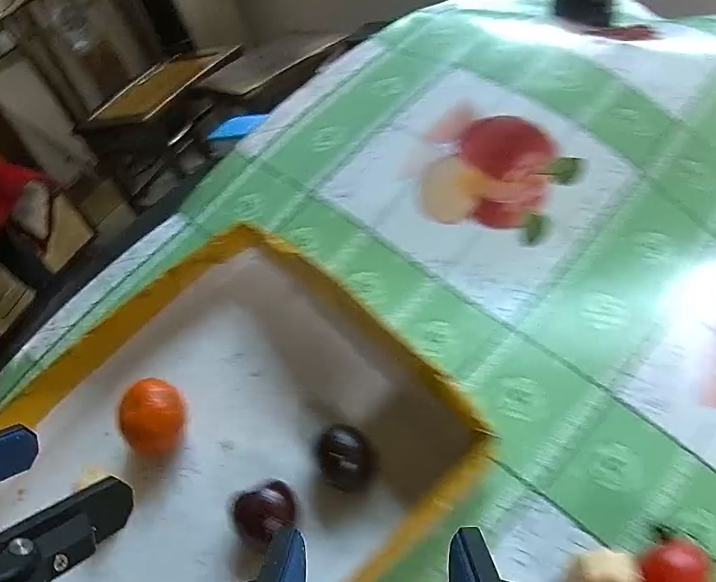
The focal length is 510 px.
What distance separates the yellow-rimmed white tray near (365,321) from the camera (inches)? 8.2
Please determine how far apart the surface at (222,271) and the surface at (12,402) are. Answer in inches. 5.5
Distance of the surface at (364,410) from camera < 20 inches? yes
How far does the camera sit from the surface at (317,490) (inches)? 8.0
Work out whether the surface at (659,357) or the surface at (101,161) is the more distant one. surface at (101,161)
